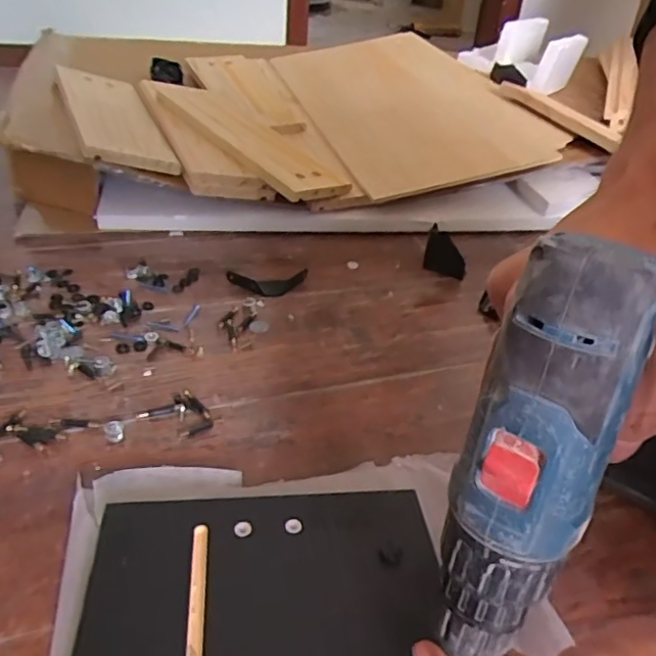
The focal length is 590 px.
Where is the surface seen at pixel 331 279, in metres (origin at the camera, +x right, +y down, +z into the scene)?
(0.004, -0.058, 0.705)

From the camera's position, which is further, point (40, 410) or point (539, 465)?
point (40, 410)

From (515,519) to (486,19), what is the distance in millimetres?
2075

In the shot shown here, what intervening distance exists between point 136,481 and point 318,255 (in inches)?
16.02

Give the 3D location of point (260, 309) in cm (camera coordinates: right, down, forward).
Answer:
(-7.3, -2.0, 63.2)

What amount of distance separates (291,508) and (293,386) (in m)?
0.166

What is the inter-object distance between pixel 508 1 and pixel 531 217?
1133mm

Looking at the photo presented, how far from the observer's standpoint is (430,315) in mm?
662

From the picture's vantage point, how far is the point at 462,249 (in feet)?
2.677

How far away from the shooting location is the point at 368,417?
51.7cm

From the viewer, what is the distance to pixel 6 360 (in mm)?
529

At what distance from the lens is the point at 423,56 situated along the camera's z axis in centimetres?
112.4

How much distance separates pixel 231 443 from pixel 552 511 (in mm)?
314

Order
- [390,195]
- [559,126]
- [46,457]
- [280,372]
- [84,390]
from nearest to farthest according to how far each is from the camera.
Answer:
[46,457] < [84,390] < [280,372] < [390,195] < [559,126]

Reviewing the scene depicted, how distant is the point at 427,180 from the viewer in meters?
0.790

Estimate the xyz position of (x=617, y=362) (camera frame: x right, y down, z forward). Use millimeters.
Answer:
(91, 11, 184)

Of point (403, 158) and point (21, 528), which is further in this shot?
point (403, 158)

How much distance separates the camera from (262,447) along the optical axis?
476 millimetres

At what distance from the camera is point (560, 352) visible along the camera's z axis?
0.612 feet

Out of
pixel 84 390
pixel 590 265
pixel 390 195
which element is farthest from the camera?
pixel 390 195

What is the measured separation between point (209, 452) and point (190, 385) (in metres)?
0.086

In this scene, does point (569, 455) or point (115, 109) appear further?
point (115, 109)

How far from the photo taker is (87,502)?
397mm
